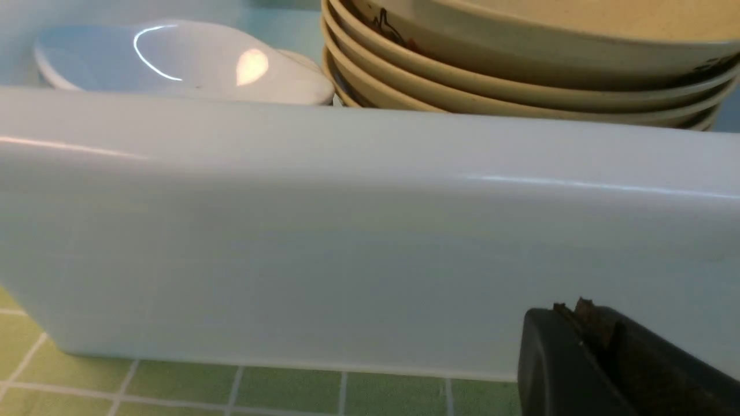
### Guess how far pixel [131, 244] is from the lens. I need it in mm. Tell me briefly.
Depth: 156 millimeters.

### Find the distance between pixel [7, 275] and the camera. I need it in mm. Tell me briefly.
Roughly 172 millimeters.

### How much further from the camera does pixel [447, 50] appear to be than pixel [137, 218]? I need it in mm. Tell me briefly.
Something like 62 millimeters.

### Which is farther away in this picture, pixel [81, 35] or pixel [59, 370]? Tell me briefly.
Pixel [81, 35].

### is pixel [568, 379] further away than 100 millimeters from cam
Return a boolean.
false

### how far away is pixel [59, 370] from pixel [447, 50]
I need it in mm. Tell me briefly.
Around 207 millimeters, point to point.

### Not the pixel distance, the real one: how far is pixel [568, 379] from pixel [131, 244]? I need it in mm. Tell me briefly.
About 126 millimeters.

